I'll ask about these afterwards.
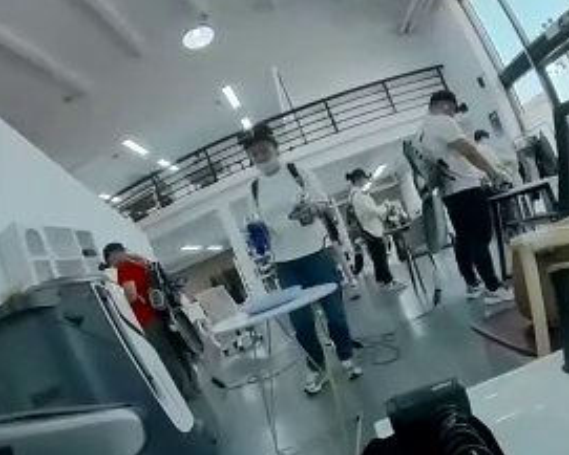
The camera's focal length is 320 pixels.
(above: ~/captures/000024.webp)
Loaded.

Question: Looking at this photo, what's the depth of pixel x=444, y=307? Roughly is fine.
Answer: 2.5 meters

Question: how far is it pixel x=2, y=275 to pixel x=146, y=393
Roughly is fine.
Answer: 2.0 meters

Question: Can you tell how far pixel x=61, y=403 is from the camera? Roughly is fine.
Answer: 0.8 meters

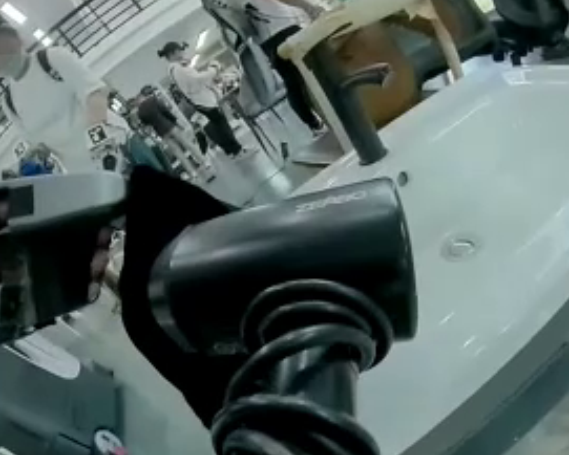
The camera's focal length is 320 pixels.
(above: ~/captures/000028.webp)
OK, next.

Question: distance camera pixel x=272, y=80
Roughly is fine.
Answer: 2.3 meters

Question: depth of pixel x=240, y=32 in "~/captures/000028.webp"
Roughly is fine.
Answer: 2.1 meters

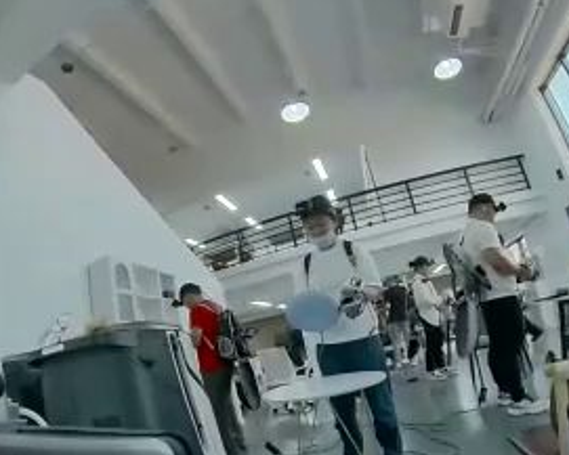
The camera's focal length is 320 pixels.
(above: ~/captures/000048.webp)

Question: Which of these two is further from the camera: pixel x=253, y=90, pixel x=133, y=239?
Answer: pixel x=253, y=90

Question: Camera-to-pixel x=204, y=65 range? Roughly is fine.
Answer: 5.1 meters

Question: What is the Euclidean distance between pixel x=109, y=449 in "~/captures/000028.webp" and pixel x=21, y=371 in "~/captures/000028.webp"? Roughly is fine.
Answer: 0.4 meters

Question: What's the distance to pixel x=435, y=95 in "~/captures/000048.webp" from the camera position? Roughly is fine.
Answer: 6.1 meters

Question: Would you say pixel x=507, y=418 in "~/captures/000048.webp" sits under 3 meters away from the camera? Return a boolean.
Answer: true

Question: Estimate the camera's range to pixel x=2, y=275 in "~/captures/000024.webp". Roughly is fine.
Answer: 2.1 meters

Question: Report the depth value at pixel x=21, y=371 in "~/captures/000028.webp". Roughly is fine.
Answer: 0.9 meters

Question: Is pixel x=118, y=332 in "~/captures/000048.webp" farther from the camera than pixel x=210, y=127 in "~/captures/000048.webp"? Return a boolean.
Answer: false

